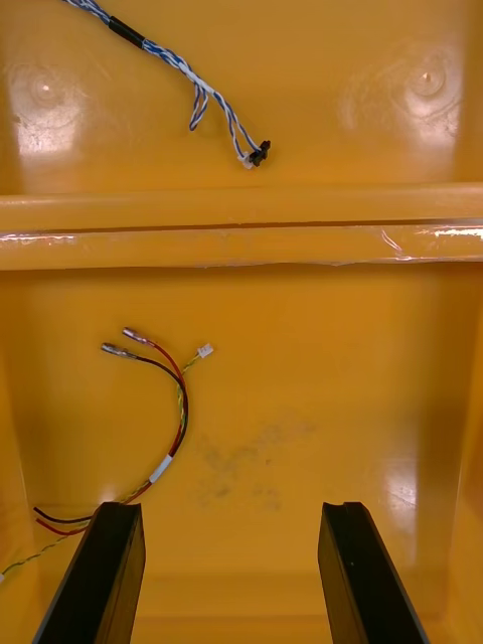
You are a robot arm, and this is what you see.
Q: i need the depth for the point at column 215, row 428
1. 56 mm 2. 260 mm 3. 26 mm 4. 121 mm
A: 2.
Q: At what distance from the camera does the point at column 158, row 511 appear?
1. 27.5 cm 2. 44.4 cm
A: 1.
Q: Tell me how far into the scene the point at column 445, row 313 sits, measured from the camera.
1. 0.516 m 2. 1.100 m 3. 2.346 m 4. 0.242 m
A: 4.
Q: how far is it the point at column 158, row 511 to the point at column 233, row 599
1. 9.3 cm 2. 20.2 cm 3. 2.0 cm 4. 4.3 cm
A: 1.
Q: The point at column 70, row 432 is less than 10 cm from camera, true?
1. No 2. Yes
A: 1.
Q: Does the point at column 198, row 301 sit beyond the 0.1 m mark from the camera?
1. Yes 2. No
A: 1.
